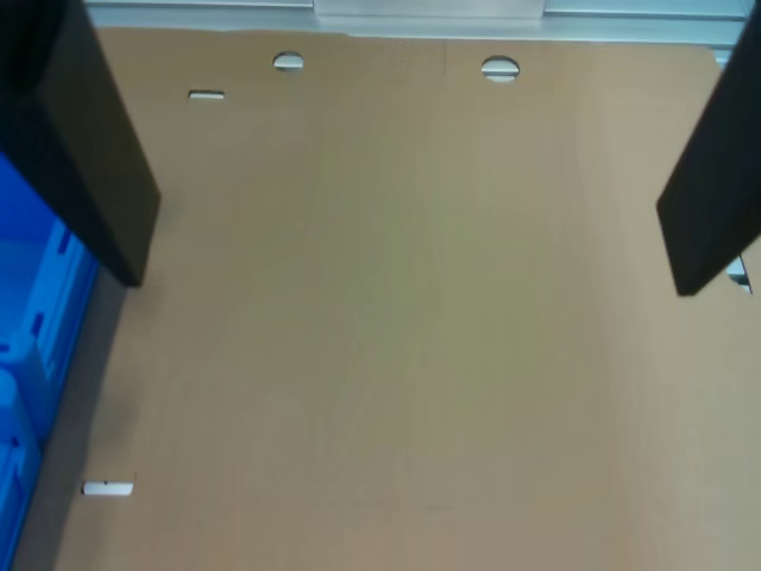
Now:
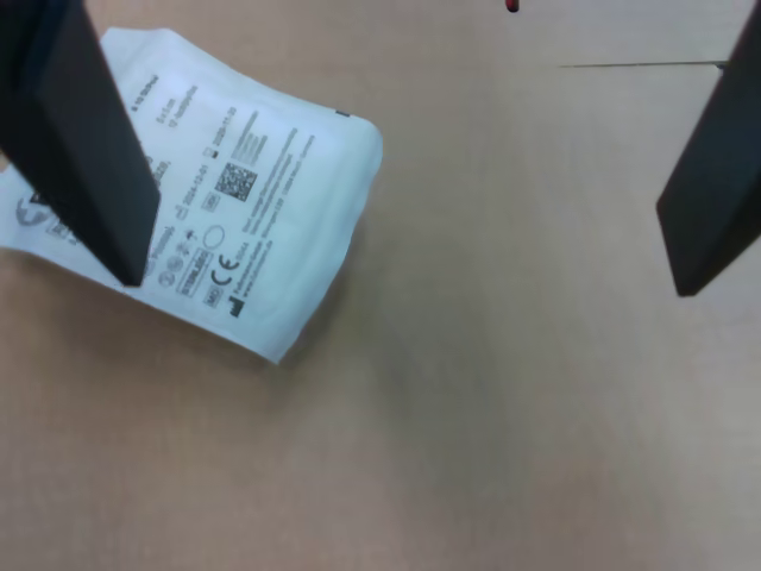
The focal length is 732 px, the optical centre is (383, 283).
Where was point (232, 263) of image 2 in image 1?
out of view
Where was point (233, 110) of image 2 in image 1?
out of view
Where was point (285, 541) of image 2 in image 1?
out of view
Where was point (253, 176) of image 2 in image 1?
out of view
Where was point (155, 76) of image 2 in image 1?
out of view
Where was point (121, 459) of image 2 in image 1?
out of view
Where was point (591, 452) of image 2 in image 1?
out of view
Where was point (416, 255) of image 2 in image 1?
out of view
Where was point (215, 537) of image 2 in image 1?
out of view
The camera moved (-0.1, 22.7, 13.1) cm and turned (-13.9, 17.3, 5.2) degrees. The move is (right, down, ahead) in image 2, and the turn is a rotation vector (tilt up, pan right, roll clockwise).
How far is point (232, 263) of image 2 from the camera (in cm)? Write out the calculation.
Match in image 1: out of view, so can't triangulate
Depth by eye: about 17.5 cm
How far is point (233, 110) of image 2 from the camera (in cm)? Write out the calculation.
Match in image 1: out of view, so can't triangulate
Depth by eye: about 18.8 cm
